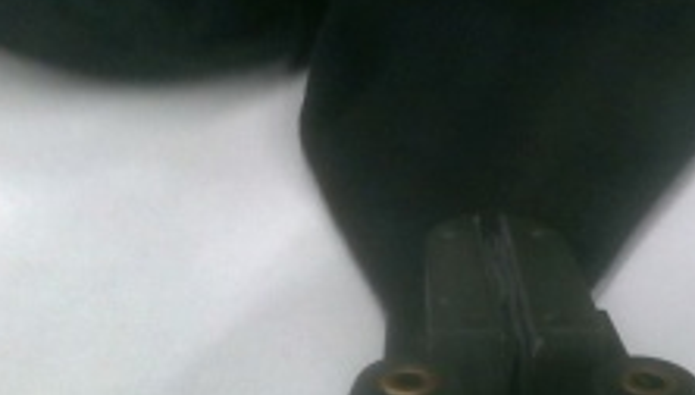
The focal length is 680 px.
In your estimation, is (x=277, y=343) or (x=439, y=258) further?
(x=277, y=343)

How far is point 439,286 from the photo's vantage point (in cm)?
8.6

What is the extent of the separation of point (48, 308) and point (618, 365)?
0.10 meters

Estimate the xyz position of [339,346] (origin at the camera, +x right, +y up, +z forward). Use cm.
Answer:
(-0.1, -2.7, 12.5)

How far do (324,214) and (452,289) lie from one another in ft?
0.16

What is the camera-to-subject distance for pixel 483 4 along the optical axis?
12.8 centimetres

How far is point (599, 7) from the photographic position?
131 mm

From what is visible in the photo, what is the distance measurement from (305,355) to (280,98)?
5.2 cm

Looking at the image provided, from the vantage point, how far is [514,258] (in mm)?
91

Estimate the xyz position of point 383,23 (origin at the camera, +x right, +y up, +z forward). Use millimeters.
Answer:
(7, 32, 129)

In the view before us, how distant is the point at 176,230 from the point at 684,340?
0.10 metres

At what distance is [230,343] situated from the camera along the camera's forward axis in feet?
0.41

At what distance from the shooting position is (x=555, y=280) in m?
0.08

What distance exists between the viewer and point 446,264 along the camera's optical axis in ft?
0.30

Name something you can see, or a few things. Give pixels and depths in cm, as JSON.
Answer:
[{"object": "black fabric", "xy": [511, 57], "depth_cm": 12.5}]

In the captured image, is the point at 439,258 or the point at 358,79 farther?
the point at 358,79

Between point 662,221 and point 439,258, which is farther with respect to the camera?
point 662,221

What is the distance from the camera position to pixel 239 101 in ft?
0.47
